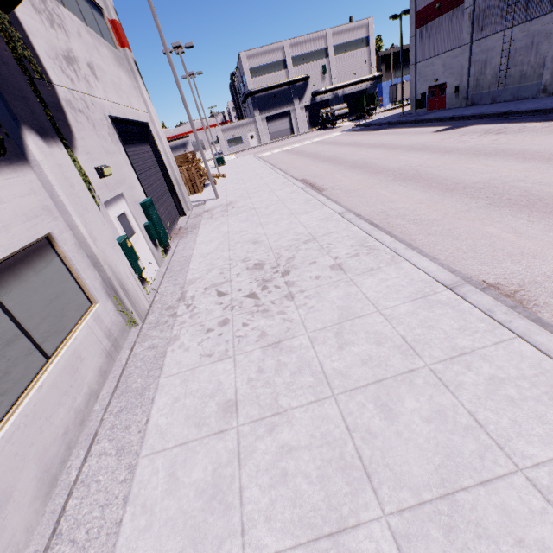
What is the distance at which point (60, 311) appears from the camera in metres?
4.47

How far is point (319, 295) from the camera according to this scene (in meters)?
5.39

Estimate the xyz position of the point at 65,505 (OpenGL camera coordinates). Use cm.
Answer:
(-245, -265, -321)

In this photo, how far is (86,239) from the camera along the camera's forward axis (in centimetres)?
524

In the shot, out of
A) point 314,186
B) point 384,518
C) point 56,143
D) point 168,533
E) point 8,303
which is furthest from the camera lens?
point 314,186

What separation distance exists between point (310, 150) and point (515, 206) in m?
23.9

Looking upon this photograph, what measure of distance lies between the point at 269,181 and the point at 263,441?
1641 cm

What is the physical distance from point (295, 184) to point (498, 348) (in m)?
12.7

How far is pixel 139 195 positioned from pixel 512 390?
1011cm

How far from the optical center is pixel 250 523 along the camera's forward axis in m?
2.55

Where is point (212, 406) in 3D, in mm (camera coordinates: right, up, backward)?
(-864, -1768, -3760)

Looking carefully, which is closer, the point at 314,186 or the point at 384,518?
the point at 384,518

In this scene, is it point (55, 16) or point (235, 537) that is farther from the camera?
point (55, 16)

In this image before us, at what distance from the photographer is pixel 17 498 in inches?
116

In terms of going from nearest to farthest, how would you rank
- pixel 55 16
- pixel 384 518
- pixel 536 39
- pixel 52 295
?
1. pixel 384 518
2. pixel 52 295
3. pixel 55 16
4. pixel 536 39

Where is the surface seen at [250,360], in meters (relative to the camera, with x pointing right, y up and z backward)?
(-0.41, -1.32, -4.33)

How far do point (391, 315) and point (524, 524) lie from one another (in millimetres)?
2635

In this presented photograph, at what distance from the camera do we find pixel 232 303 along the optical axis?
592 cm

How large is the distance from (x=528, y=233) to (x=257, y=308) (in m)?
6.05

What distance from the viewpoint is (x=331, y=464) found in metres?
2.80

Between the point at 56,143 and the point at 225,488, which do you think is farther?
the point at 56,143

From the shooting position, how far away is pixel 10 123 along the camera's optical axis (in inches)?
169

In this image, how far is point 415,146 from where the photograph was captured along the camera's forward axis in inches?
675
